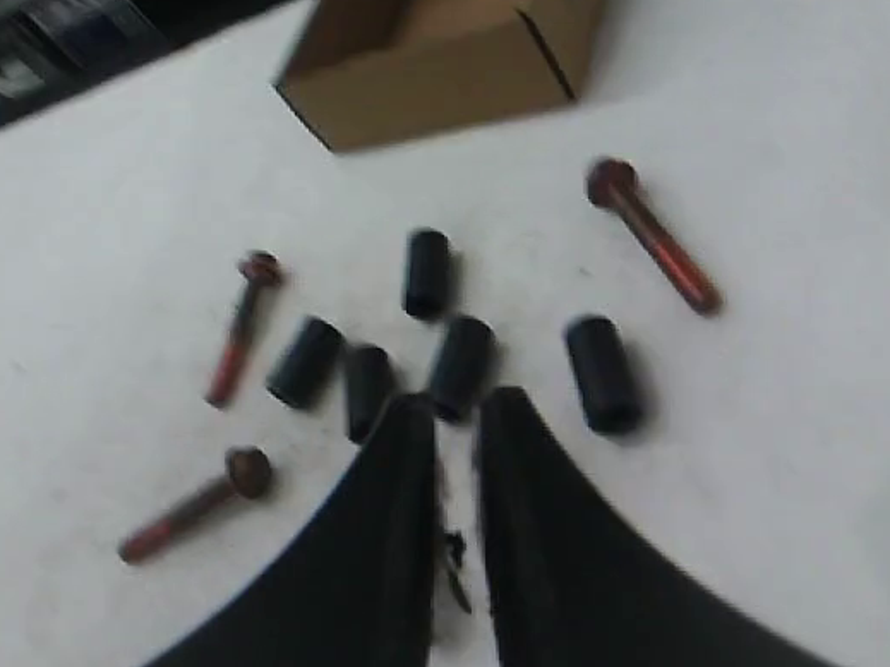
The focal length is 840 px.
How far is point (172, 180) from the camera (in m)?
0.546
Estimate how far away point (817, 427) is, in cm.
23.2
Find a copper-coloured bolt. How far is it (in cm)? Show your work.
Location: (259, 266)
Endpoints: (229, 399), (265, 253)
Size in the image = √((265 − 229)² + (399 − 253)²) = 150 px
Physical size ≈ 7.2 cm
Depth = focal length × physical size ÷ size in the image = 840 × 7.2 ÷ 150 = 40.3 cm
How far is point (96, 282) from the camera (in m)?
0.501
